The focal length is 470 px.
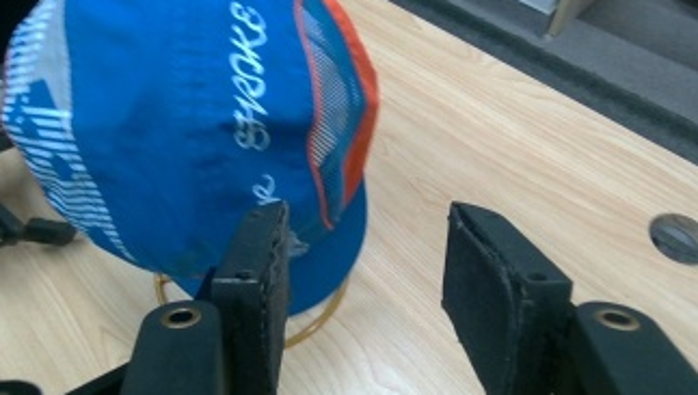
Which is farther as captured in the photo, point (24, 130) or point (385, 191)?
point (385, 191)

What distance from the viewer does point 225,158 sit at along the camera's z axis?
0.173 m

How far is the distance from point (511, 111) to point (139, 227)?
40.4 cm

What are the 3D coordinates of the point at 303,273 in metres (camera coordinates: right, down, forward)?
(-0.032, 0.053, 0.330)

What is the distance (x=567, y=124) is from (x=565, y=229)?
125 mm

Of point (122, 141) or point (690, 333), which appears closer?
point (122, 141)

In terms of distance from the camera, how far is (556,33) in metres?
1.511

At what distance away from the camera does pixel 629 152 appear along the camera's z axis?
453 millimetres

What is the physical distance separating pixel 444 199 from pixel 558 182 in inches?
4.22

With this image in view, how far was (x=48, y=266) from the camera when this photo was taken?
15.22 inches

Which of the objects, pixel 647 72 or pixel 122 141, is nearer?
pixel 122 141

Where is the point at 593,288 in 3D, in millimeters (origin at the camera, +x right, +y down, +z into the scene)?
(192, 72, 376)

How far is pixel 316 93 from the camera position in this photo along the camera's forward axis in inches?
7.21

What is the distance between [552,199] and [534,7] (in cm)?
125.5

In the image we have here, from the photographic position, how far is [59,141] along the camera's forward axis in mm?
170

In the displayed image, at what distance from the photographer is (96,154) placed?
16.9cm

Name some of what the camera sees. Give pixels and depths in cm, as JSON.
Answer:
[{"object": "cap", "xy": [184, 113], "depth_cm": 16.2}]

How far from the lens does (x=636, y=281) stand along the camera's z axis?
1.244 ft
